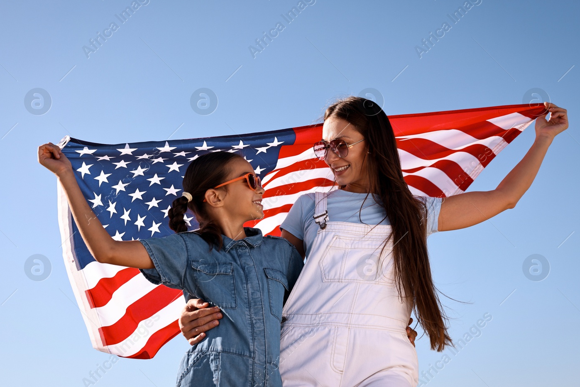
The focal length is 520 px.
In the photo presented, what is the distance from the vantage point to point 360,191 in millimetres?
4023

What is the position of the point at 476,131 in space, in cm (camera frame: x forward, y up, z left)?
(528, 64, -191)

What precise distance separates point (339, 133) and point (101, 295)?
2.71m

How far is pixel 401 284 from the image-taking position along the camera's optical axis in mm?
3548

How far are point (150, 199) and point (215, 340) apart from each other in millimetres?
2141

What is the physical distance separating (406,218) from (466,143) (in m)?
2.08

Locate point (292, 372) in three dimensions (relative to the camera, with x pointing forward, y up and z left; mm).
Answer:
(3250, -1123, -16)

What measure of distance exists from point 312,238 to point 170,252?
104 cm

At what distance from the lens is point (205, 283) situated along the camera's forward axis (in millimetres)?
3312

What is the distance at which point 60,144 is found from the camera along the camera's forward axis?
4394 millimetres

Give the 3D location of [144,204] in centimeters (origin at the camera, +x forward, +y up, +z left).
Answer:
(493, -10, 139)

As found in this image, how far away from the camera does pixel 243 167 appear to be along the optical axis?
3.90 m

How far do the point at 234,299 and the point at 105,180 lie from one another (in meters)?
2.06

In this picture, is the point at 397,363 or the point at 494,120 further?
the point at 494,120

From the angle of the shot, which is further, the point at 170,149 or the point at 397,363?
the point at 170,149

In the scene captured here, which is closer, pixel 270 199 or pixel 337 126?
pixel 337 126

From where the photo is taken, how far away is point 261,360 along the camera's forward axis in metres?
3.15

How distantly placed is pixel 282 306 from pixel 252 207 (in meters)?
0.76

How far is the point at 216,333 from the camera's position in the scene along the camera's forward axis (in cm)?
322

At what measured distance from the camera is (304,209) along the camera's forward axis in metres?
4.03

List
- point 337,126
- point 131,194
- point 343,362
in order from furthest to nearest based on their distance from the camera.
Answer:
point 131,194 → point 337,126 → point 343,362

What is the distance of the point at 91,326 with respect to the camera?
474 centimetres

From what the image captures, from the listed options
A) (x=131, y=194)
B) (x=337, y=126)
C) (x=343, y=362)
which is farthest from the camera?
(x=131, y=194)
